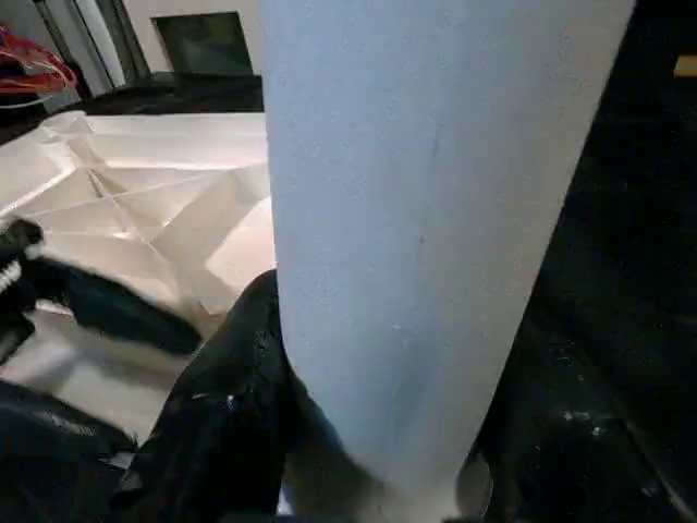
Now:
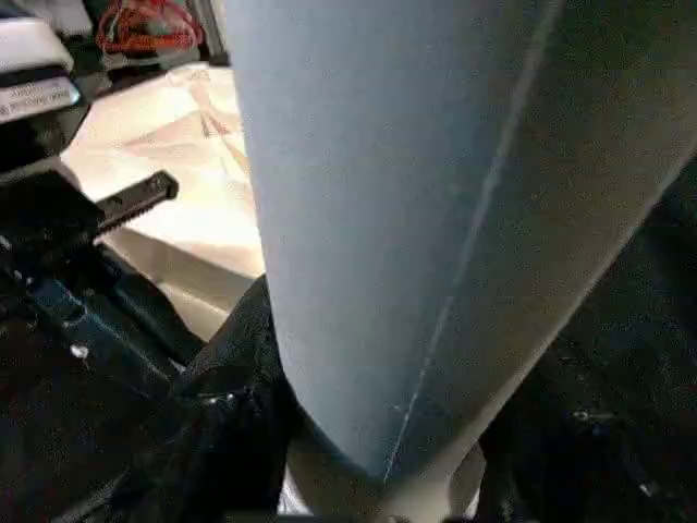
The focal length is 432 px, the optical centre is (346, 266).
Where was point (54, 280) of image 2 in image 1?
out of view
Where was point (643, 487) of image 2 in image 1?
on the gripper
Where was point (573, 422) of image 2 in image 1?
on the gripper
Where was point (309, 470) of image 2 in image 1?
on the gripper
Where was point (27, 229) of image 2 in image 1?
out of view
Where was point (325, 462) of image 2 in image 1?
on the gripper
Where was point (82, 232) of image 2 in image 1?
out of view
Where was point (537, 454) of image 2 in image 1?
on the gripper
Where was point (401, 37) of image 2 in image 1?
out of view
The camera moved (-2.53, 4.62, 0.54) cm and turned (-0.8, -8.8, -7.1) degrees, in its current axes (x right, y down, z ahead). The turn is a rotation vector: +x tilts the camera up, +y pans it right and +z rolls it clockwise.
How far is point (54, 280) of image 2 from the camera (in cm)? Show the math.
In image 1: out of view, so can't triangulate
Depth by eye ≈ 18.5 cm
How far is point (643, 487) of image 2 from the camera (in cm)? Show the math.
In image 1: it moves with the camera, so can't triangulate
Depth by eye ≈ 5.5 cm
